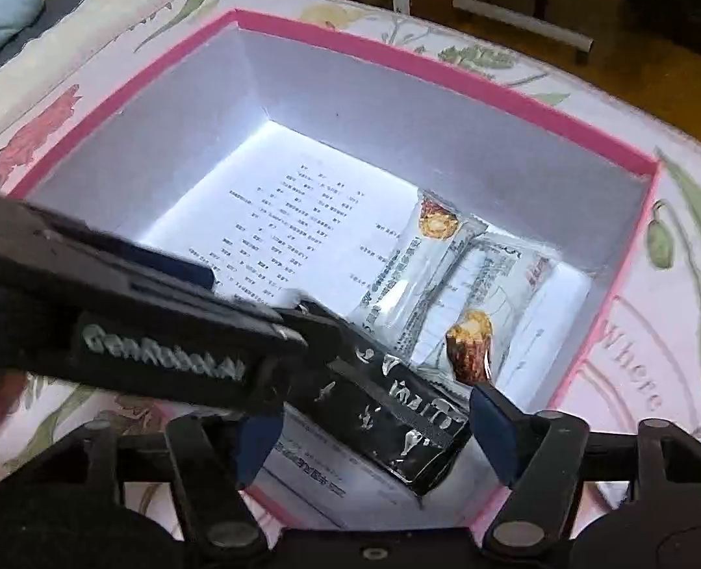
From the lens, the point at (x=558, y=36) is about 1023 mm away.
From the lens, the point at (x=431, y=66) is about 240 mm away.
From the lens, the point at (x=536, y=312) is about 265 mm away.
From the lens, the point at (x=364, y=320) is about 274 mm away.
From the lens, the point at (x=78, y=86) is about 489 mm away.
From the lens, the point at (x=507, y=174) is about 263 mm away.
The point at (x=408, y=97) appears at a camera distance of 268 mm.
